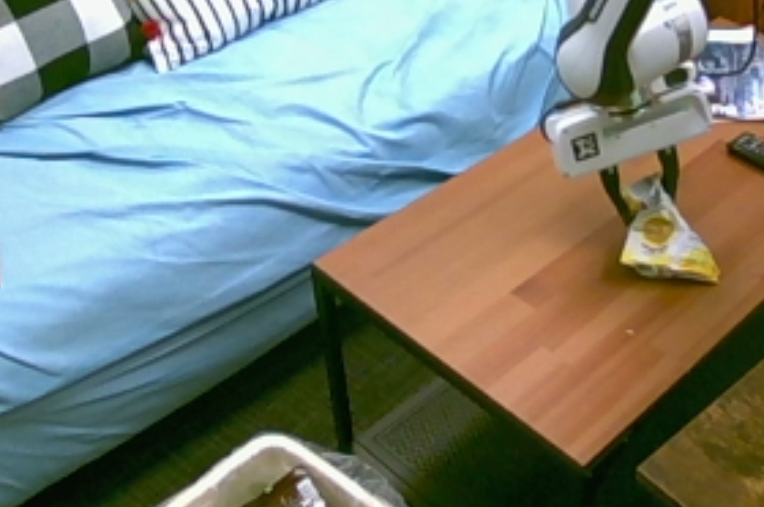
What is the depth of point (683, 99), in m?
1.298
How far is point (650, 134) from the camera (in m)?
1.302
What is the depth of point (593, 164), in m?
1.297
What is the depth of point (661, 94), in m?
1.268
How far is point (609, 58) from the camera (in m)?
1.085
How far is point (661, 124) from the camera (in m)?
1.300
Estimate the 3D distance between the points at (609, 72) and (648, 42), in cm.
5.8
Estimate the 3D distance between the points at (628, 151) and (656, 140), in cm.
3.6
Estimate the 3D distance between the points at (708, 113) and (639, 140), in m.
0.089
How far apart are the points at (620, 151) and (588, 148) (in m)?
0.042
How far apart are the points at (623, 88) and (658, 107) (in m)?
0.199
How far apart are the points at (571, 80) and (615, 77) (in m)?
0.052
